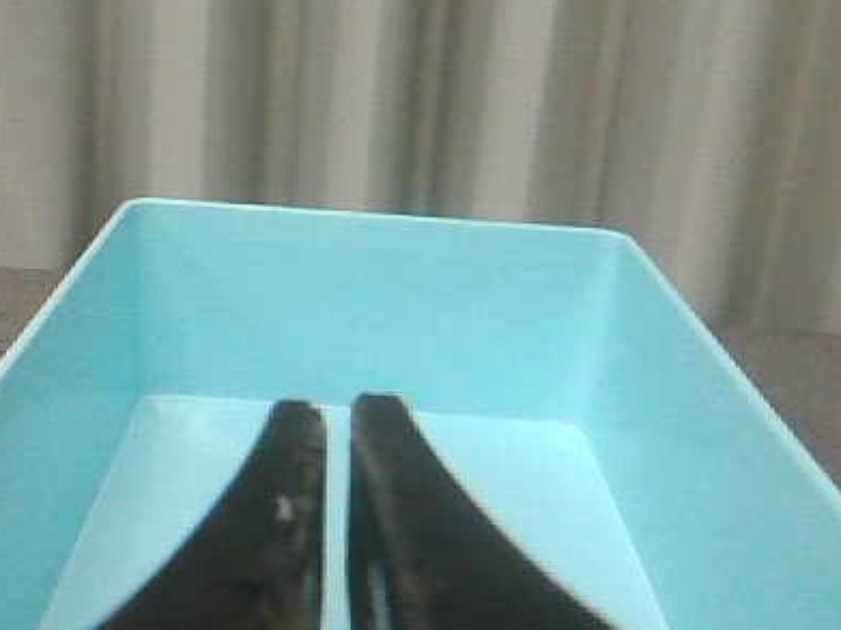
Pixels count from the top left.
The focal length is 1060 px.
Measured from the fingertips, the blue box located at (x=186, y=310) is 15.7 in away.
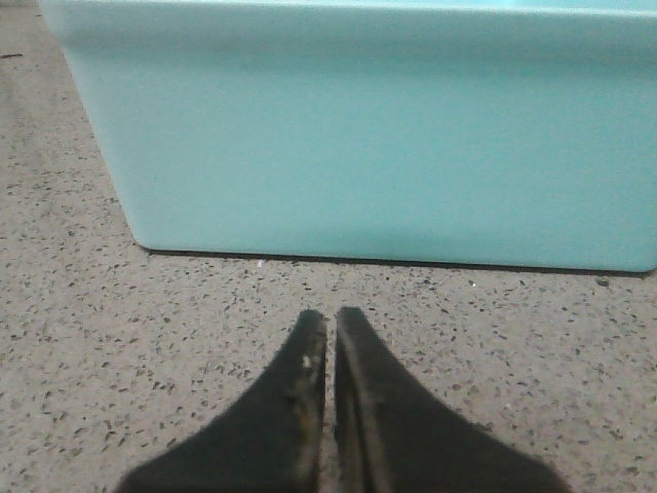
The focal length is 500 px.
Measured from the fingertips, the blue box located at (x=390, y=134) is 3.4 in away.
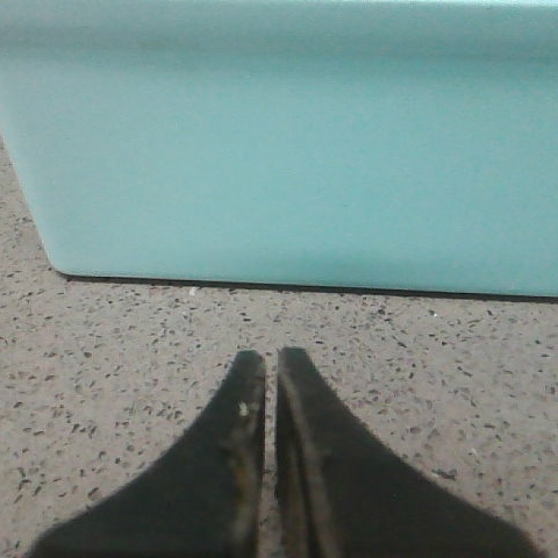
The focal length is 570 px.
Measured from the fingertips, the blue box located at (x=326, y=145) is 3.4 in away.
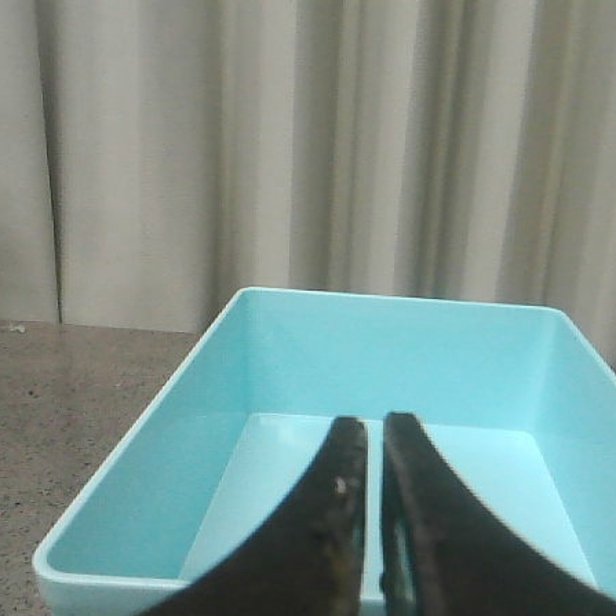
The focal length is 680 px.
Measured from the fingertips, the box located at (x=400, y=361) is 15.5 in away.
